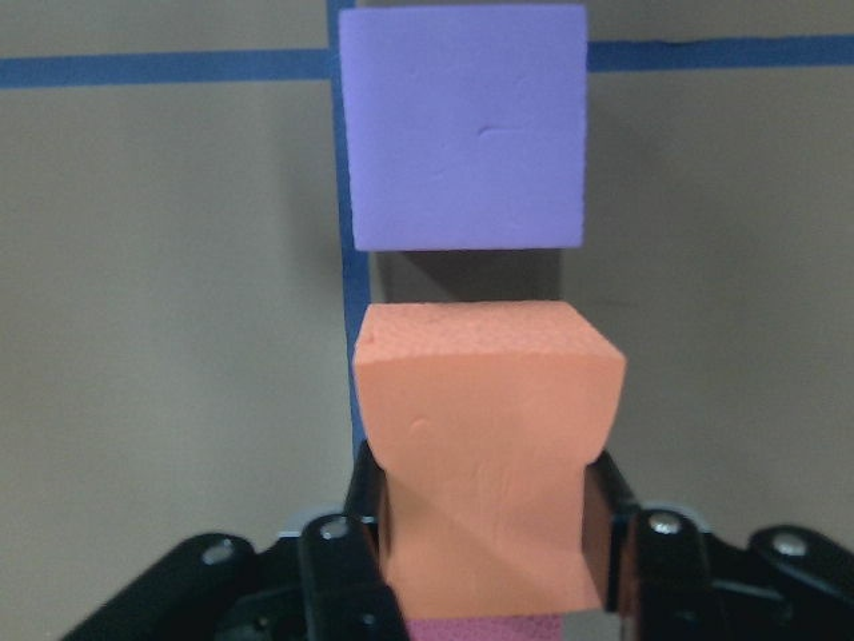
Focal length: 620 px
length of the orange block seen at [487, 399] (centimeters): 8
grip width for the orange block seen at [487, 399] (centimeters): 5
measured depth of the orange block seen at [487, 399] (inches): 5
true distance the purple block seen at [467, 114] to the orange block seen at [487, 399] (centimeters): 7
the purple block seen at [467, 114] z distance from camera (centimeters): 15
